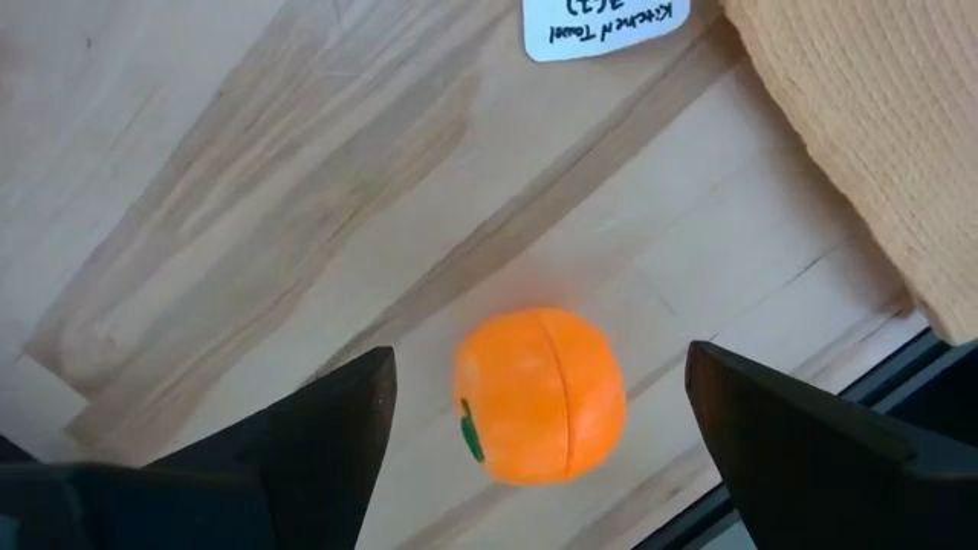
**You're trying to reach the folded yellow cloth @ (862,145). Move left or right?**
Confirmed: right.

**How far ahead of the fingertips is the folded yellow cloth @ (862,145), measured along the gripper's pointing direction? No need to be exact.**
About 6cm along the axis.

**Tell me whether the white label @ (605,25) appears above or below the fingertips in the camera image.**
The white label @ (605,25) appears above the fingertips in the camera image.

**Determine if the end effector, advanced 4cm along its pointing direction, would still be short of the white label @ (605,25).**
Yes.

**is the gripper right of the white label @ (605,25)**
No.

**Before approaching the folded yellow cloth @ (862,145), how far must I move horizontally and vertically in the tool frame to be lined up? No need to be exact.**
Move 10cm to the right and 4cm up.

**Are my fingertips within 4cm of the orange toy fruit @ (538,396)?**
Yes.

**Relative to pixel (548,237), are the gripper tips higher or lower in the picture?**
The gripper tips are lower in the picture.

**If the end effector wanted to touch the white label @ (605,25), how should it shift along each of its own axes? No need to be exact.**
Go 2cm to the right, 8cm up and 7cm forward.

